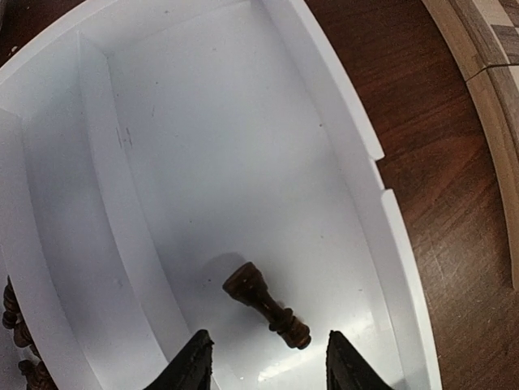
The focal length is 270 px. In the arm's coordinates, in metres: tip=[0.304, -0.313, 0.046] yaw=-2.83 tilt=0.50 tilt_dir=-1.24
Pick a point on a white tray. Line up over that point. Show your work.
White tray: pixel (186, 140)
Going straight down, the gripper lands at: (270, 323)
Offset right in the picture: about -0.040 m
Offset up in the picture: about 0.087 m
Picture right, in the arm's axes = (cos(yaw), sin(yaw)) = (cos(-2.83), sin(-2.83)) = (-0.952, -0.307)
Picture up, in the arm's axes = (-sin(yaw), cos(yaw)) = (0.307, -0.952)
Move = offset right * picture right + offset up * picture up = -0.040 * (-0.952, -0.307) + 0.087 * (0.307, -0.952) = (0.065, -0.071) m
New position = tip + move = (0.304, -0.313) + (0.065, -0.071) = (0.369, -0.384) m
Length of the move = sqrt(0.065^2 + (-0.071)^2) = 0.096 m
Already lined up (within 0.02 m)? 0.096 >= 0.02, so no
